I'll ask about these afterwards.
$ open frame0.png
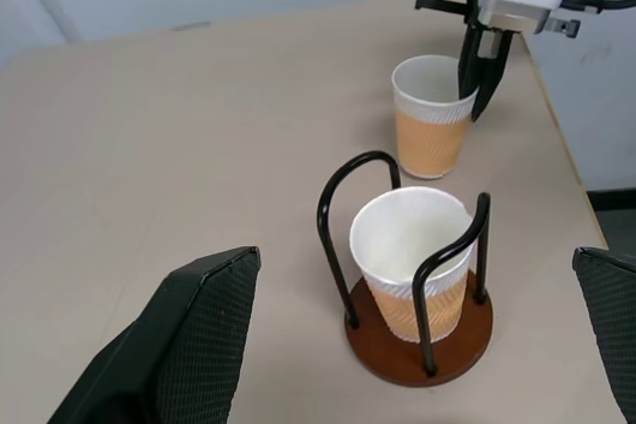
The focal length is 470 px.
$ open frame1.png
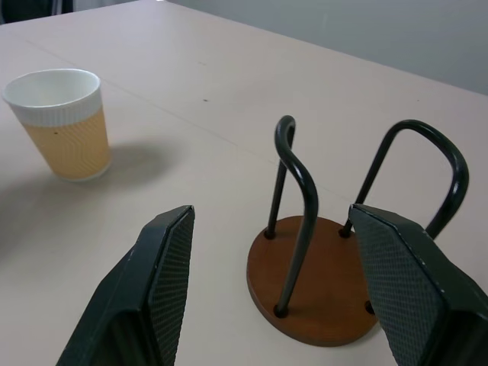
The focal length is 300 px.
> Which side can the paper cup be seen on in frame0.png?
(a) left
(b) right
b
